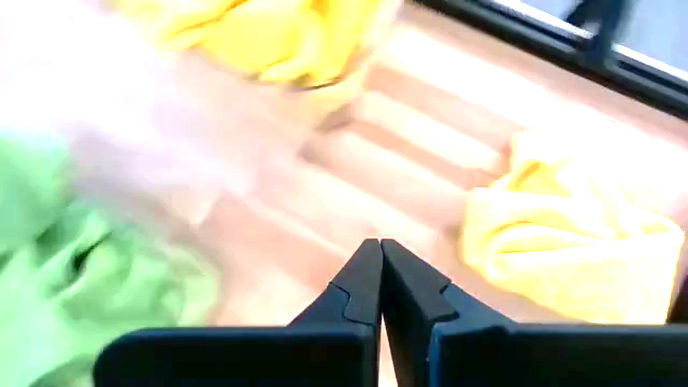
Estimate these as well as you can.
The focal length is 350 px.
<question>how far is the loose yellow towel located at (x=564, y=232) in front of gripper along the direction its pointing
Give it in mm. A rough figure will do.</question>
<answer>133 mm.</answer>
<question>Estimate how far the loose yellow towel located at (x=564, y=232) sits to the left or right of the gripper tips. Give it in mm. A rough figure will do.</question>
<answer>147 mm right.</answer>
